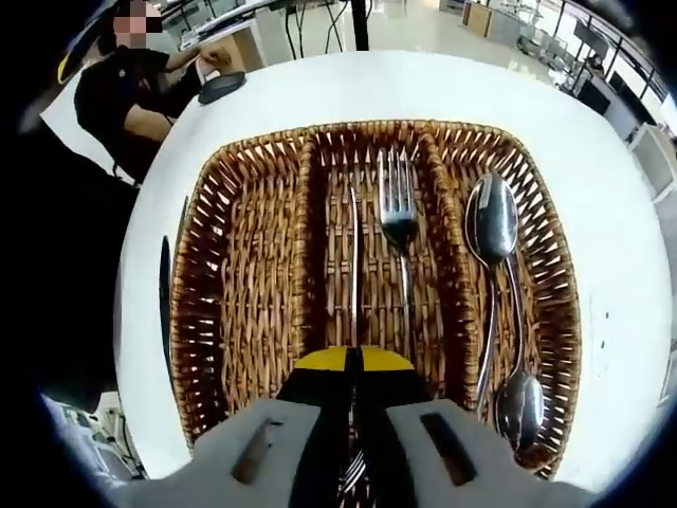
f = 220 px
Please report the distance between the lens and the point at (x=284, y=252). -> 0.158 m
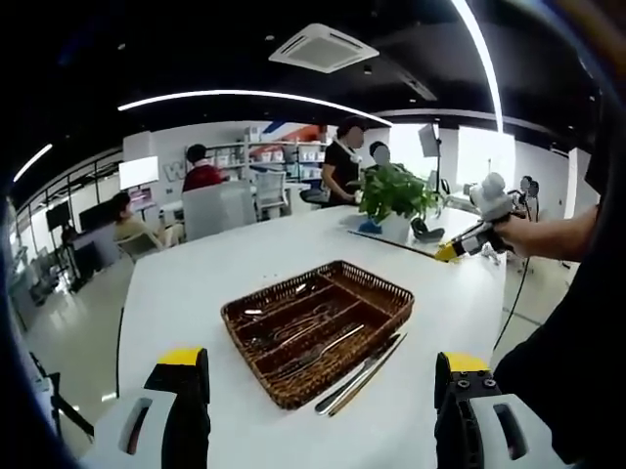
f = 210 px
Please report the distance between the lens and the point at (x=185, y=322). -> 0.390 m
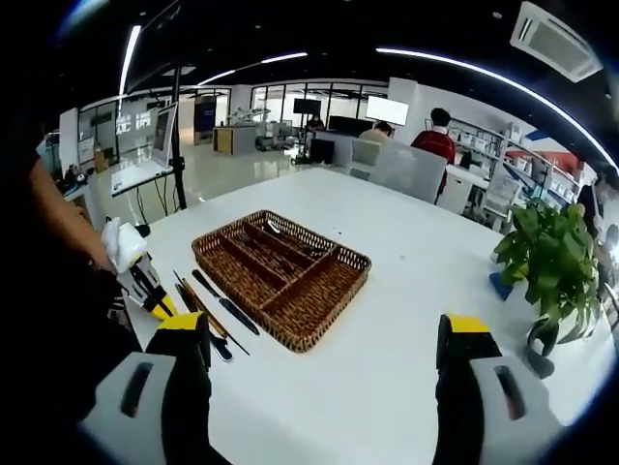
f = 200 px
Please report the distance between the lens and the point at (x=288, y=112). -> 5.910 m
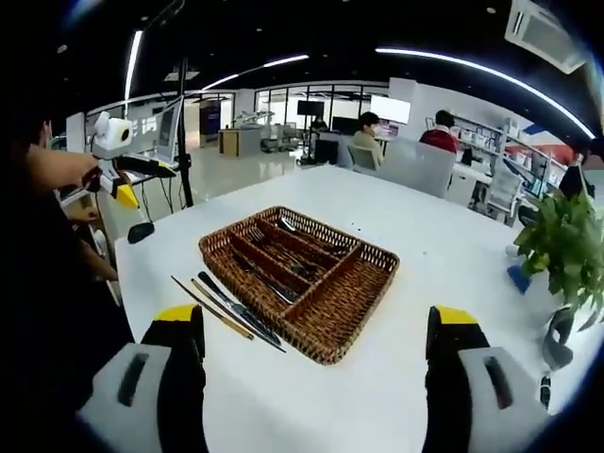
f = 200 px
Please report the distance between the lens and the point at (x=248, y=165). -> 4.286 m
